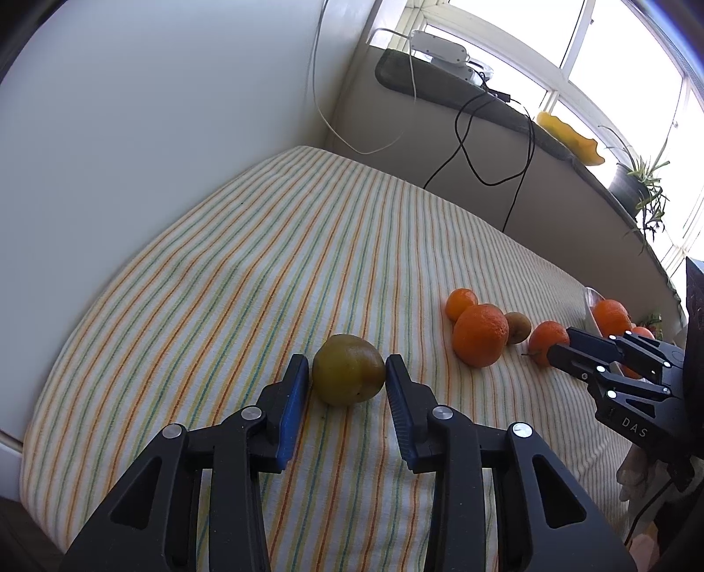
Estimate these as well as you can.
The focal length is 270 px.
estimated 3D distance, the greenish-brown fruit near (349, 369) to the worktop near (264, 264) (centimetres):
9.1
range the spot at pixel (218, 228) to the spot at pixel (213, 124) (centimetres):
8.4
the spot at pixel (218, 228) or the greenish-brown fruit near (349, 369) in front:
greenish-brown fruit near (349, 369)
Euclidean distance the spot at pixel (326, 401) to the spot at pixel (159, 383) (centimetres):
7.7
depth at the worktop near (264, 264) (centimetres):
16.1
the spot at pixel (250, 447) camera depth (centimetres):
6.4
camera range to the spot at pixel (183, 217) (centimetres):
17.0
